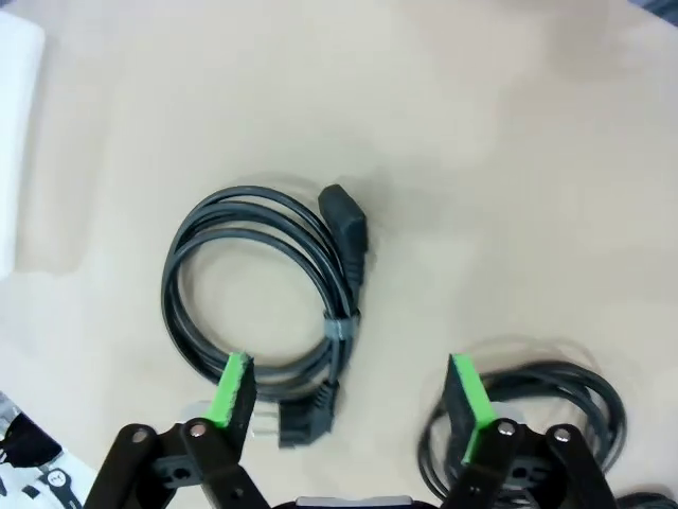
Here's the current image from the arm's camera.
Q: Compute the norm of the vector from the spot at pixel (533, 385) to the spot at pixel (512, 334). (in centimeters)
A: About 3.5 centimeters.
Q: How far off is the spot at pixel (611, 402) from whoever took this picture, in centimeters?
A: About 19.6 centimeters.
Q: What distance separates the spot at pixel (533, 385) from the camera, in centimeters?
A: About 20.9 centimeters.
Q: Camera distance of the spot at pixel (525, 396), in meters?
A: About 0.211 meters.
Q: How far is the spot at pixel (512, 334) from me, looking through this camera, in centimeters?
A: About 22.2 centimeters.
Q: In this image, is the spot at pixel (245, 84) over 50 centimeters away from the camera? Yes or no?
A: No.
